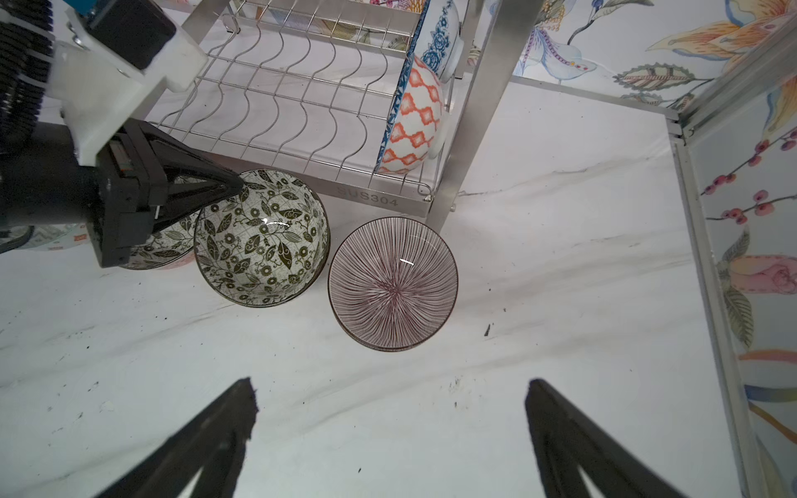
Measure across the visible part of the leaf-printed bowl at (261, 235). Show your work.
Real size ≈ 12.0 cm
Edge pixels: (212, 287), (315, 194)
Size in the image = √((315 − 212)² + (287 − 194)²) = 139 px
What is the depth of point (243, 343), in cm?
28.6
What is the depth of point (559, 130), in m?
0.41
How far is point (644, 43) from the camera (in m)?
0.41
